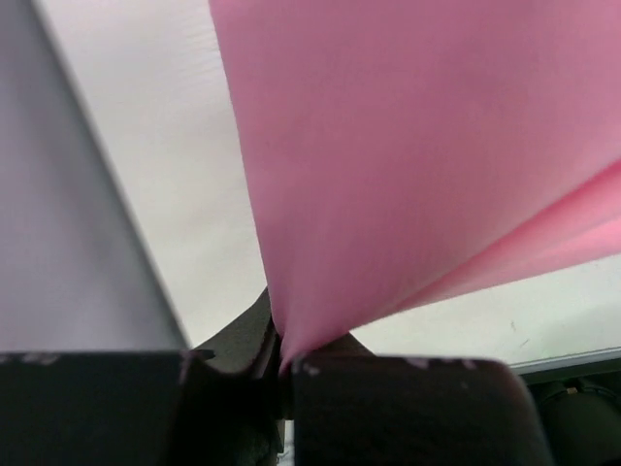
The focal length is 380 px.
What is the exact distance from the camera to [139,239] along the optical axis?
0.25 metres

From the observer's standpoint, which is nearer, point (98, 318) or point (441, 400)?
point (441, 400)

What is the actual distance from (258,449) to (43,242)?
25.3cm

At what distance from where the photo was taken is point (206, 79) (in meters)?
0.21

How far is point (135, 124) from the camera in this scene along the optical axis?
22.4 centimetres

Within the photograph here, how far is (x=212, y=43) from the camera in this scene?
0.673ft

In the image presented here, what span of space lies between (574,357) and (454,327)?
0.309 feet

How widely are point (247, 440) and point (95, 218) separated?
0.23m

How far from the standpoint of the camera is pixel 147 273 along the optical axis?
0.26m

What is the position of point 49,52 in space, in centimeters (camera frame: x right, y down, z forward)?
(-14.4, -10.3, 21.0)

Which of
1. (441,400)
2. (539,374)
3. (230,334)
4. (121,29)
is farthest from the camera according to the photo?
(539,374)

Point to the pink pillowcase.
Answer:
(418, 155)

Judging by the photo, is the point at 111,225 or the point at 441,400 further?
the point at 111,225

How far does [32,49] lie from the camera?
0.684ft

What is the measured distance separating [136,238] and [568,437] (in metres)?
0.32

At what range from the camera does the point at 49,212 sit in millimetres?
245

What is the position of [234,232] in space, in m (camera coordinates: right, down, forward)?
(-0.048, -0.003, 0.248)

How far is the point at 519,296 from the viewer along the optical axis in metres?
0.26
